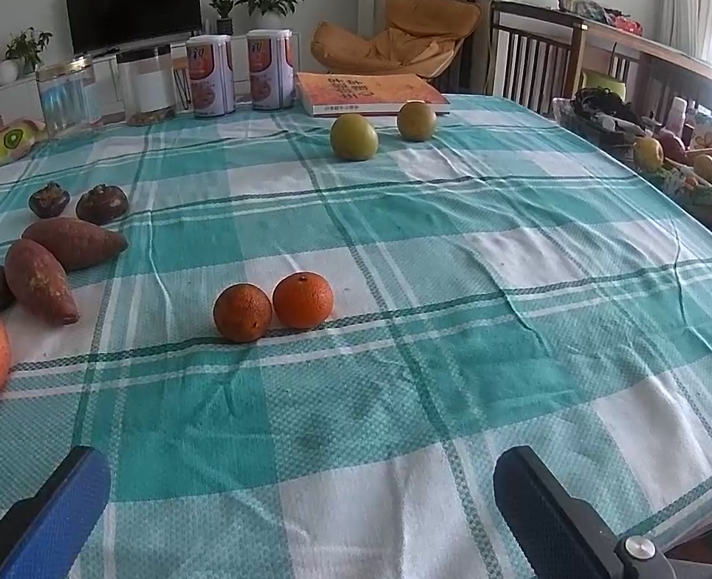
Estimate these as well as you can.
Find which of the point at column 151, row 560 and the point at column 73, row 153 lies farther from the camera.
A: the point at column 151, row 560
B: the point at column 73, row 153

B: the point at column 73, row 153

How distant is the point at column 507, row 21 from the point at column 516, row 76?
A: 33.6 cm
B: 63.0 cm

A: 33.6 cm

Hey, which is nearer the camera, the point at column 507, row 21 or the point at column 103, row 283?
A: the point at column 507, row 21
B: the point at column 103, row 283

B: the point at column 103, row 283

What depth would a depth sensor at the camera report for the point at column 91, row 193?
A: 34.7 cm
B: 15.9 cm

A: 34.7 cm

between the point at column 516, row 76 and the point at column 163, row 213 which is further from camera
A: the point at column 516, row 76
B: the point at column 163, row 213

A: the point at column 516, row 76

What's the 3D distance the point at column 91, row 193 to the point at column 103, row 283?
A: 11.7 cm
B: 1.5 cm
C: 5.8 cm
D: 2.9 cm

A: 11.7 cm

